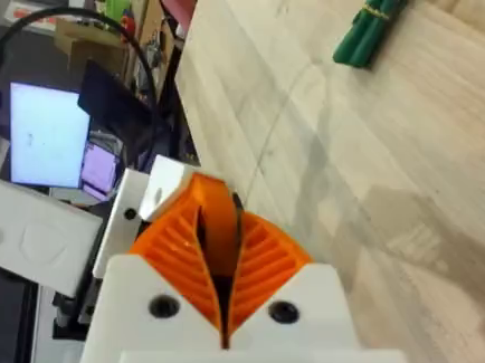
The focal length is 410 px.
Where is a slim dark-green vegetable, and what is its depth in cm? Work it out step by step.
Position in the image: (369, 31)
Edges: (352, 21), (385, 39)
Apparent size = √((385 - 352)² + (39 - 21)²) = 38 px
True size ≈ 2.9 cm
Depth = focal length × true size / apparent size = 410 × 2.9 / 38 = 31.3 cm
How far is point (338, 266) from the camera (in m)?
0.341
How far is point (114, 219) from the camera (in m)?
0.239
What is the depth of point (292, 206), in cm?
41.5
